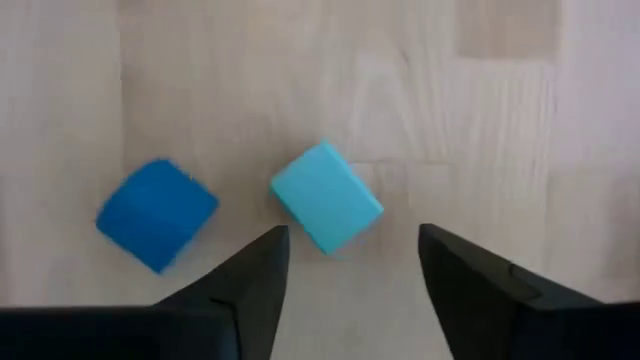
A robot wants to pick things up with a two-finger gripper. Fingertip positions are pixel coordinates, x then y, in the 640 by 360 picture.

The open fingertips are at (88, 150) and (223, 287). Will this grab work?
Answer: Yes

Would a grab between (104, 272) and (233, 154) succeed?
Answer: Yes

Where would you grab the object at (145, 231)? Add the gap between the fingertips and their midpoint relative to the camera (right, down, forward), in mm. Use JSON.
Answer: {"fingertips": [[113, 168], [218, 252]], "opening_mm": 54, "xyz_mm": [-64, 12, 132]}

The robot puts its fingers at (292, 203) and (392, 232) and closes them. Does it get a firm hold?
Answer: No

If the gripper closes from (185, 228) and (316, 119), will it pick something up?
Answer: No

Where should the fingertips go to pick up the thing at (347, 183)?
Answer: [[277, 233], [371, 155]]

